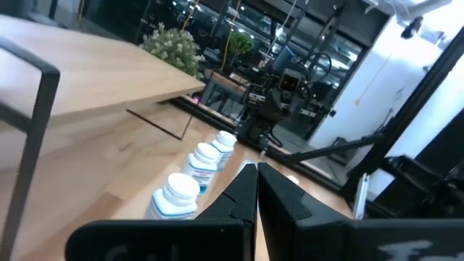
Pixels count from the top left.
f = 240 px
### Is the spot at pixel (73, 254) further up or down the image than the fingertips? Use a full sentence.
In the image, the spot at pixel (73, 254) appears further down.

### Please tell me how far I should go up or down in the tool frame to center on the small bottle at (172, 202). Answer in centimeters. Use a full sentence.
The gripper's vertical error to the small bottle at (172, 202), expressed in its own frame, is 10.3 cm down.

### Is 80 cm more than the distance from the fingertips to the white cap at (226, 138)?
yes

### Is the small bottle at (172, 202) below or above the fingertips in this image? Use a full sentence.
In the image, the small bottle at (172, 202) is below the fingertips.

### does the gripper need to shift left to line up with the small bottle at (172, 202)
yes

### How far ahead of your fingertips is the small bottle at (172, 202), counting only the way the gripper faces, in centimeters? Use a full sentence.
Along the tool axis, the small bottle at (172, 202) sits beyond the tool tip by 11.7 cm.

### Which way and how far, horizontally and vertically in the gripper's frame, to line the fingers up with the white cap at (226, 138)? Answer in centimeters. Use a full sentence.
The alignment correction needed for the white cap at (226, 138) in the gripper frame is 2.7 cm left and 12.1 cm down.

